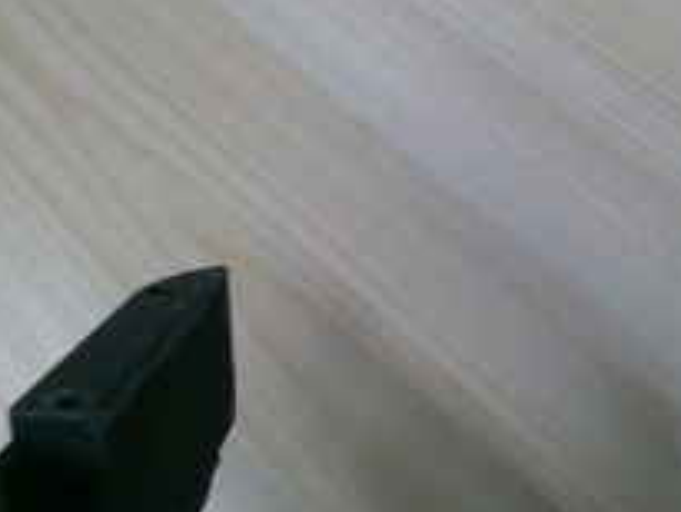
- Check if the spot at pixel (191, 470) is closer to camera than the spot at pixel (343, 91). True or false?
- true
- Checking: how far is the spot at pixel (489, 350) from my camera right now? Reply in plain English.
- It's 5.0 in away.
- How far is the spot at pixel (310, 94) from me, looking through this camera? Reply in plain English.
- About 5.9 in.
- So is the spot at pixel (406, 357) further from the camera than 7 in, would you say? True or false?
- false
- From where this photo was taken, how far away is the spot at pixel (476, 94)? Reply in plain English.
- The depth is 5.7 in.
